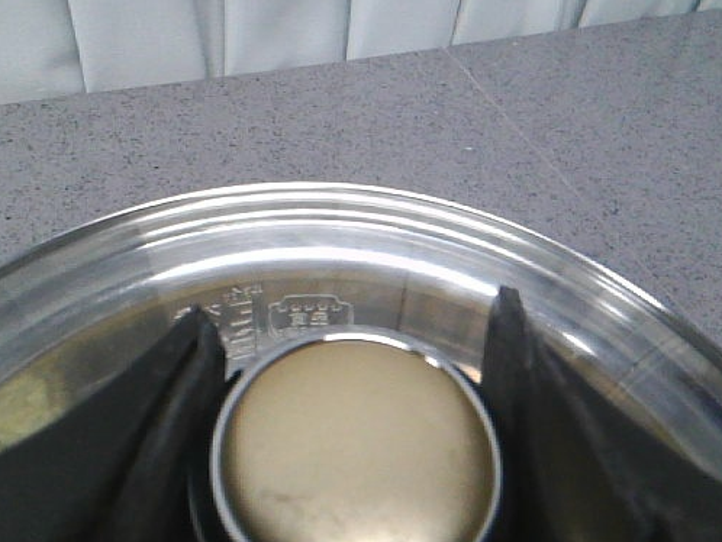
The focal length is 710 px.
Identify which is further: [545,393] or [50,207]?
[50,207]

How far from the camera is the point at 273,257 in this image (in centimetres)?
18.8

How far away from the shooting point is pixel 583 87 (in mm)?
543

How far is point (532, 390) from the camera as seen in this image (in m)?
0.099

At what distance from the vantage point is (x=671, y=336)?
17.1cm

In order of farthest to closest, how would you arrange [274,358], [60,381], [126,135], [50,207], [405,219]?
[126,135] > [50,207] > [405,219] > [60,381] > [274,358]

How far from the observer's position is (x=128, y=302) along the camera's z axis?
0.572 ft

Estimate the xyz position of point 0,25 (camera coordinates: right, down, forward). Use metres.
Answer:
(-0.216, -0.147, 0.421)

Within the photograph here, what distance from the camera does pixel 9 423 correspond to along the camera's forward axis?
0.518 feet

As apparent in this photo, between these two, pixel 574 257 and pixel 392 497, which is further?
pixel 574 257

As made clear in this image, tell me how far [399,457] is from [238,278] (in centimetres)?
9.7

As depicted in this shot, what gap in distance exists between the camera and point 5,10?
0.417 meters

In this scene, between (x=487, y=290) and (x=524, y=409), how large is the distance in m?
0.088

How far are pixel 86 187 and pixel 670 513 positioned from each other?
1.309ft

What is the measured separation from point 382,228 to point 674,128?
40.4 cm

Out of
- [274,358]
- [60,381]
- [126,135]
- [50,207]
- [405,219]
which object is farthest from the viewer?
[126,135]

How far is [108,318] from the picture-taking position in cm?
17.2

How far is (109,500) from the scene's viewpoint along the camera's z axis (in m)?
0.075

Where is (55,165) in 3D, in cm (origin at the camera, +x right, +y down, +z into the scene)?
(-18.2, -6.3, 42.5)

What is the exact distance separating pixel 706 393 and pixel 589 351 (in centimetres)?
2.7

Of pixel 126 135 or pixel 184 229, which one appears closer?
pixel 184 229

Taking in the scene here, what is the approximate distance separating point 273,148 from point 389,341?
36.3 centimetres

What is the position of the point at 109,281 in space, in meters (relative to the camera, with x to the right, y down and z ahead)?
(-0.061, 0.002, 0.174)
